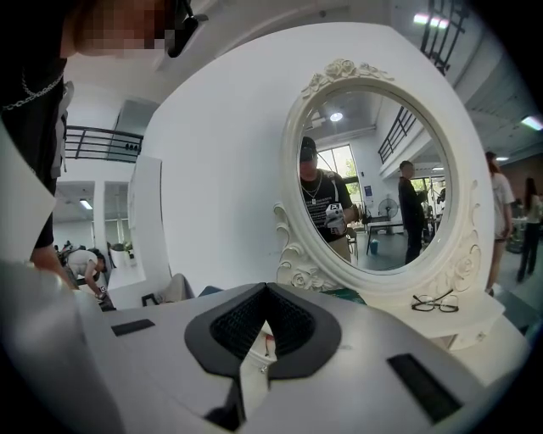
[INFO] the point at (253, 166)-the point at (193, 279) closer to camera: The point at (253, 166).
[INFO] the point at (258, 186) depth estimate: 18 inches.
[INFO] distance camera to the point at (190, 190): 26 inches.
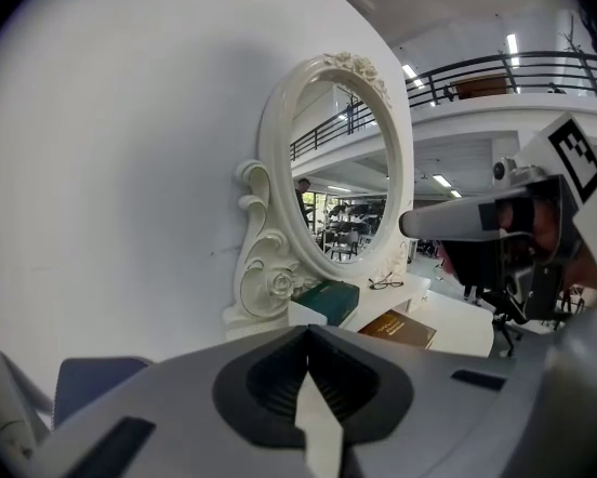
[INFO] the point at (375, 150)-the point at (370, 286) closer to camera: The point at (370, 286).
[INFO] the point at (275, 109) depth estimate: 11 inches.
[INFO] distance camera to the point at (381, 306): 16 inches.
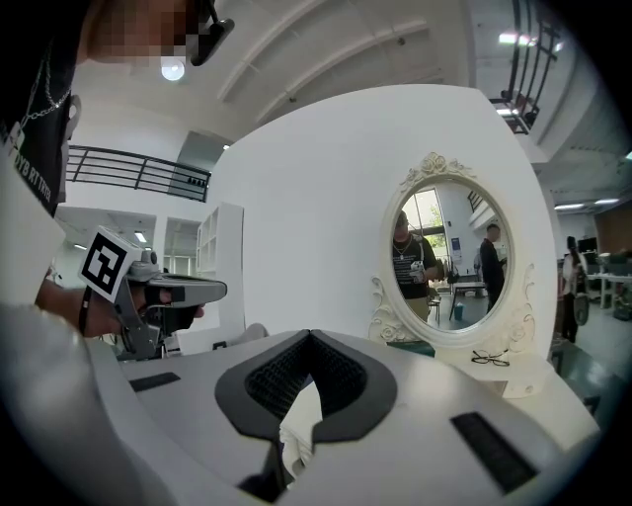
[INFO] the point at (423, 271)-the point at (301, 281) closer to camera: The point at (423, 271).
[INFO] the point at (187, 179) depth estimate: 90 inches.
[INFO] distance camera to the point at (219, 210): 45 inches.
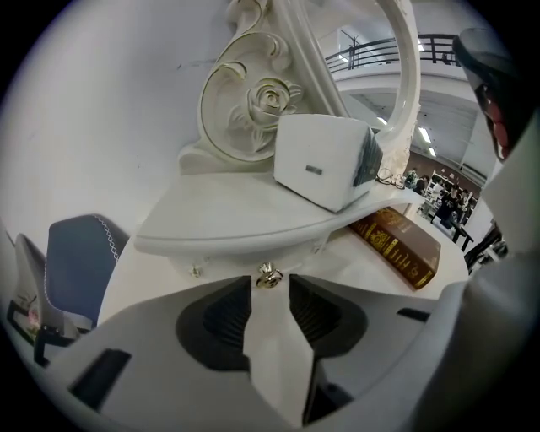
[INFO] the point at (322, 202)-the point at (318, 291) closer to camera: The point at (318, 291).
[INFO] the point at (239, 108) depth estimate: 5 inches.
[INFO] distance camera to the point at (298, 180): 5 inches.
